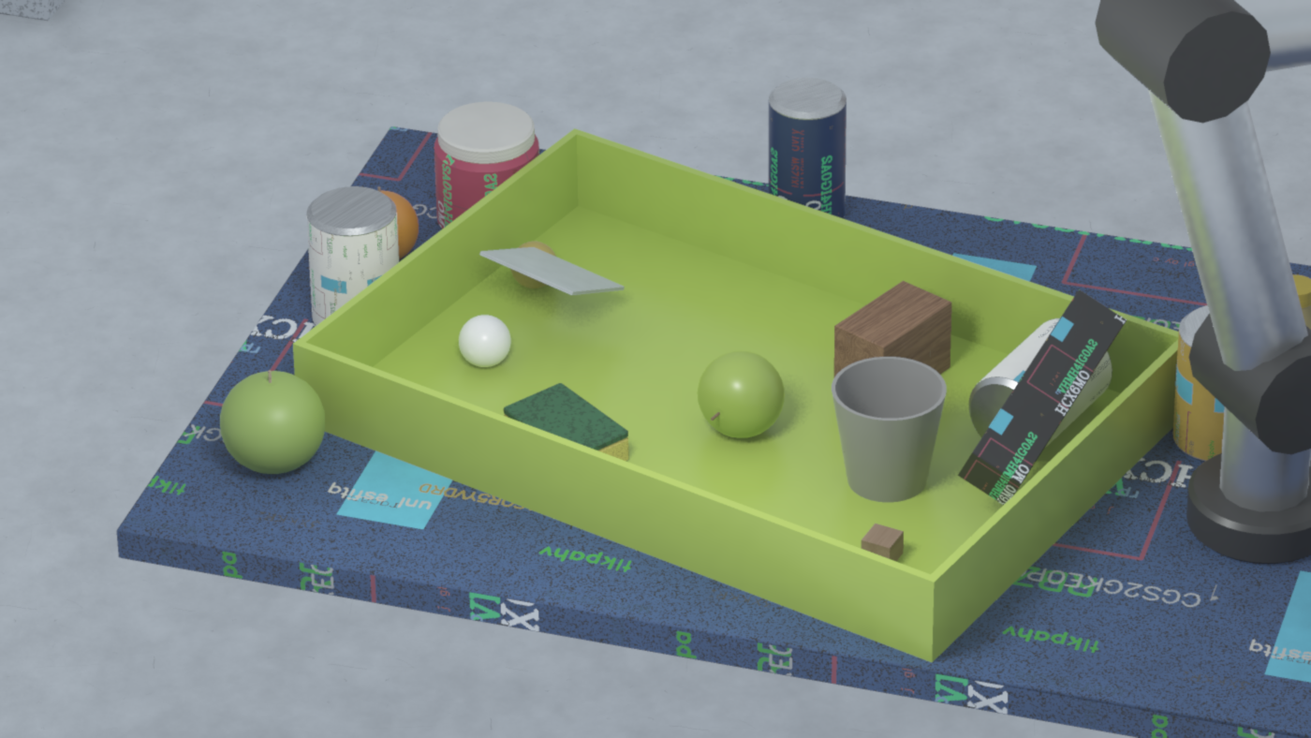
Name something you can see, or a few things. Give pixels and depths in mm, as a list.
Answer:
- jar (479, 154): 4319 mm
- cup (888, 425): 3987 mm

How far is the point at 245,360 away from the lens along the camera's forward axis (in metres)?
4.227

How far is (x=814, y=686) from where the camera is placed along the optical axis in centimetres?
526.4

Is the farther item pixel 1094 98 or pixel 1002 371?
pixel 1094 98

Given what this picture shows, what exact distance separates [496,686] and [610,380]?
113.1 cm

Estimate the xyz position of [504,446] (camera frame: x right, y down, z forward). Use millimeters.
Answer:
(-119, 61, 4027)

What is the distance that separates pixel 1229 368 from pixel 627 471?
1.539ft

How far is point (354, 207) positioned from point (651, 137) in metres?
1.986

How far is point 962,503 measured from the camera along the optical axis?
404.1 centimetres

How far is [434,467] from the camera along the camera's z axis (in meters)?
4.085

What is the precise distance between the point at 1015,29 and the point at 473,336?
7.613 ft

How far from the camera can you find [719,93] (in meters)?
6.267

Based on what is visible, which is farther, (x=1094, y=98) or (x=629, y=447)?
(x=1094, y=98)

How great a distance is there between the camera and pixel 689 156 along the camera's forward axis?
614.3 centimetres

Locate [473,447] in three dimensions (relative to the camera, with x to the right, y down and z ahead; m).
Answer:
(-0.144, 0.062, 4.048)

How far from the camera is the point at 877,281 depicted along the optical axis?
426.2 cm

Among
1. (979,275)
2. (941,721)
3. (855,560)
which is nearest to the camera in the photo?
(855,560)

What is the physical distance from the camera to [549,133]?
6.191 meters
